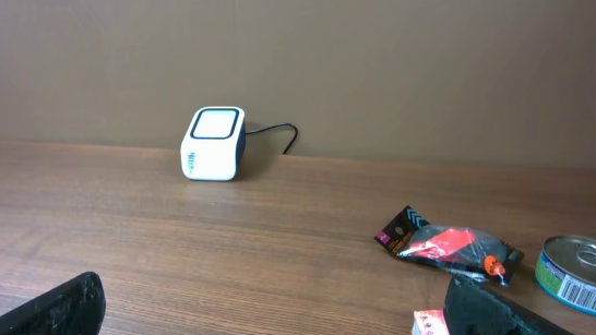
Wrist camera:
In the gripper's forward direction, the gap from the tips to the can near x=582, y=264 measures 0.186 m.
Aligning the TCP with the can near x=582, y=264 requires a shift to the right.
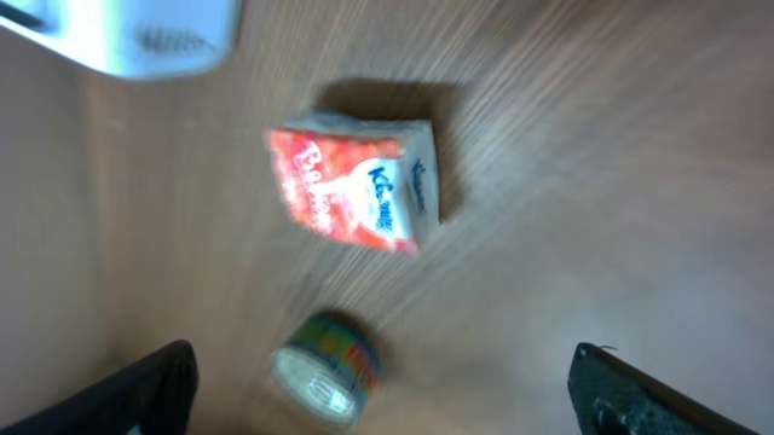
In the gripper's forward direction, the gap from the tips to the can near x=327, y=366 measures 0.110 m.
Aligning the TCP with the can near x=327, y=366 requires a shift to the left.
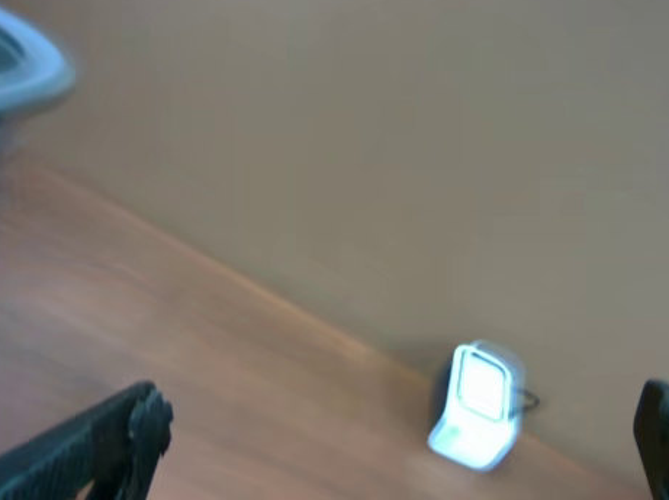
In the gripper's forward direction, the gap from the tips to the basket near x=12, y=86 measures 0.161 m.
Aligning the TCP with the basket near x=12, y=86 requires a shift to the left.
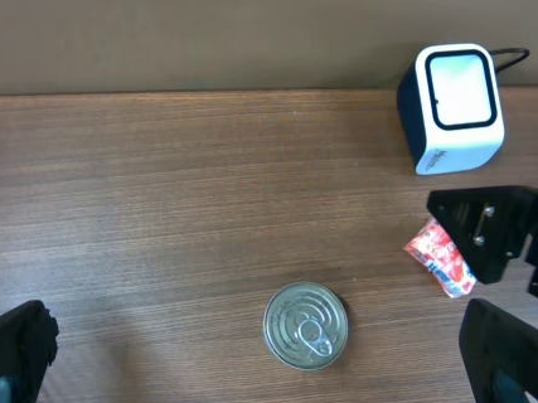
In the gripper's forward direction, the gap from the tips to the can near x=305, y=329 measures 0.195 m.
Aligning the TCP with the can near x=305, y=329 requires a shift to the right.
